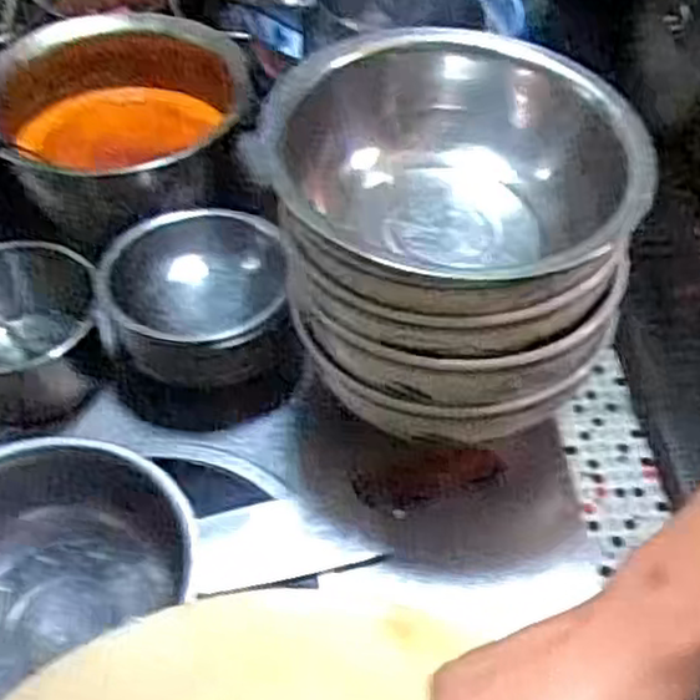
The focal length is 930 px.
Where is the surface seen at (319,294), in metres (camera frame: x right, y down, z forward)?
(-0.022, -0.040, 0.674)

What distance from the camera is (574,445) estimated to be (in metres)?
1.845

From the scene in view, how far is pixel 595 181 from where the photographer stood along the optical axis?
702mm

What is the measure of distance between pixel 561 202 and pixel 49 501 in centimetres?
46.5

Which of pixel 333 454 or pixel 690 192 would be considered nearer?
pixel 333 454

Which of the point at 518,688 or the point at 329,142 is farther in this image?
the point at 329,142

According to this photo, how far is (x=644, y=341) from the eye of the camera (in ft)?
6.601

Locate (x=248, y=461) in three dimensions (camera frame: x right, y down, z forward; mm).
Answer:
(-89, 98, 813)

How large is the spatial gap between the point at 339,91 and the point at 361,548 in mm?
361

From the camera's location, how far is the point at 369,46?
29.42 inches

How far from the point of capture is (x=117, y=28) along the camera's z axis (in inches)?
40.42

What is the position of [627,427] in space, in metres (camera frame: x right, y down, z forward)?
(0.571, 0.160, 1.904)

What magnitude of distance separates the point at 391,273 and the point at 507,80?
0.257 meters

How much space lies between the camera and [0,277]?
87.0 cm

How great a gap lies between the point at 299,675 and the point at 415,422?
0.220 metres

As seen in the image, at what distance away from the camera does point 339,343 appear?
68.5cm

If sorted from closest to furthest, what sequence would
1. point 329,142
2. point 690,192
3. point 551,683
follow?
point 551,683, point 329,142, point 690,192

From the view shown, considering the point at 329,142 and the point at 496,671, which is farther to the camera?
the point at 329,142

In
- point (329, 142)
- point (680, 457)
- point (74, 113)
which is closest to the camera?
point (329, 142)

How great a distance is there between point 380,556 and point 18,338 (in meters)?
0.402

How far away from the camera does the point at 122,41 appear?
1027mm

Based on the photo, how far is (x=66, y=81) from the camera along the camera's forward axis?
1019mm

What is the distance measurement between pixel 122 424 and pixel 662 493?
4.218ft
